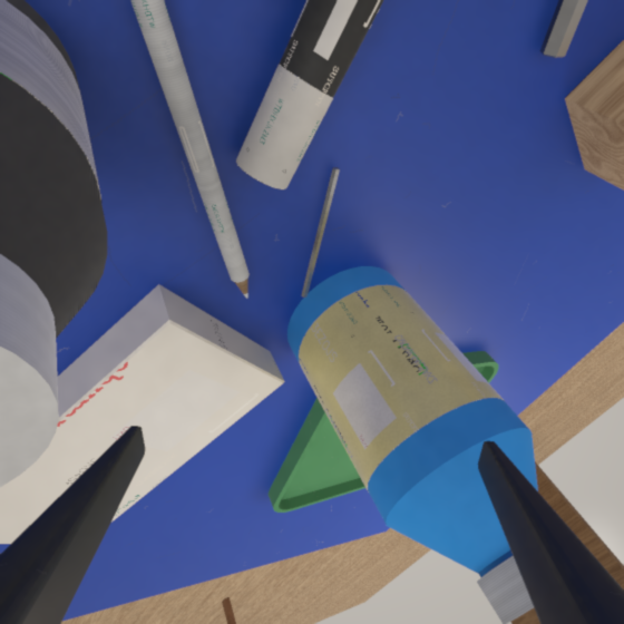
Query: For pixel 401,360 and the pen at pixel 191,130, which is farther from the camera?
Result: Pixel 401,360.
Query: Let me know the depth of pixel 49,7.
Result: 0.099 m.
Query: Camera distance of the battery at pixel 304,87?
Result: 0.118 m.
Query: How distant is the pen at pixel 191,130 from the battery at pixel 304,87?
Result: 0.035 m.
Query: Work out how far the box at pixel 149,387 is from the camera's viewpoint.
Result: 0.165 m.
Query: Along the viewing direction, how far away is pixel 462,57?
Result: 0.152 m.
